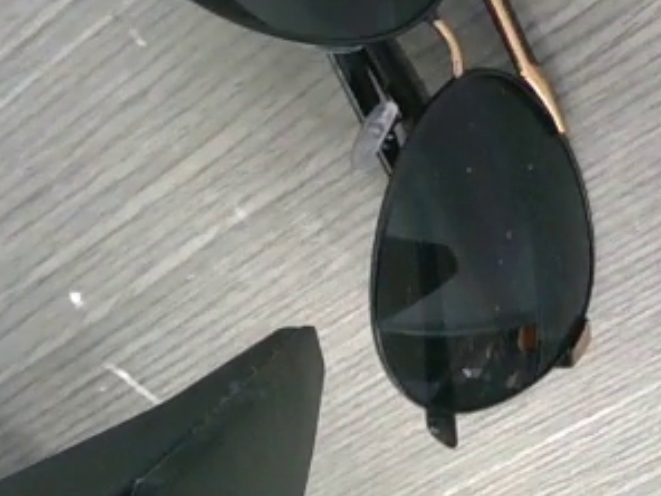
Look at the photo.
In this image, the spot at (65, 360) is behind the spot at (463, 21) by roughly 56 millimetres.
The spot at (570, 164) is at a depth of 181 millimetres.
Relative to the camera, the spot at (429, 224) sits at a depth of 162 millimetres.
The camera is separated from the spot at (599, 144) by 183 millimetres.
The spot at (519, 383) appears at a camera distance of 179 millimetres.
